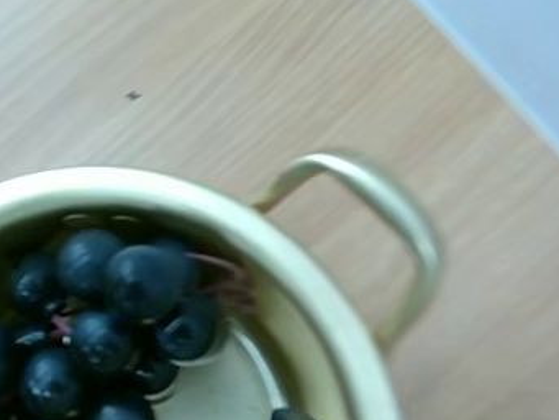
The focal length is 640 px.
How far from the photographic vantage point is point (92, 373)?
15.9cm

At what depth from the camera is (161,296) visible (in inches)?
6.31

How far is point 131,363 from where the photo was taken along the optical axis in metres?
0.162

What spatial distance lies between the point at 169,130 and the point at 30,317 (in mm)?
114

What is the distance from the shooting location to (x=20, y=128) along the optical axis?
25.2 cm

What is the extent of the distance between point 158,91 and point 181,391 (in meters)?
0.121

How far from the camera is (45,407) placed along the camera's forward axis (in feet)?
0.502

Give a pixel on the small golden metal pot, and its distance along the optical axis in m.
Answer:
(86, 187), 0.167 m

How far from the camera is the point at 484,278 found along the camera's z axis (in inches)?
9.98

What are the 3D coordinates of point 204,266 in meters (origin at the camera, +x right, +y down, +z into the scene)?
(-0.021, 0.016, 0.175)

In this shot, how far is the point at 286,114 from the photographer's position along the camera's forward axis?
26.4cm

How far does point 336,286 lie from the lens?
0.554 feet

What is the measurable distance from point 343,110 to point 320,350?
0.126 m

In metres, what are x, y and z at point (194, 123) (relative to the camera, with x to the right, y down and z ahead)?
(-0.035, -0.035, 0.259)

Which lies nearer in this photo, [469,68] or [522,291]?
[522,291]

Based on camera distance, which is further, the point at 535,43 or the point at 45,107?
the point at 535,43

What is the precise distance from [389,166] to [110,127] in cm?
11.3

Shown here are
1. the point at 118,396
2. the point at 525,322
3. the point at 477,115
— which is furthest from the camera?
the point at 477,115
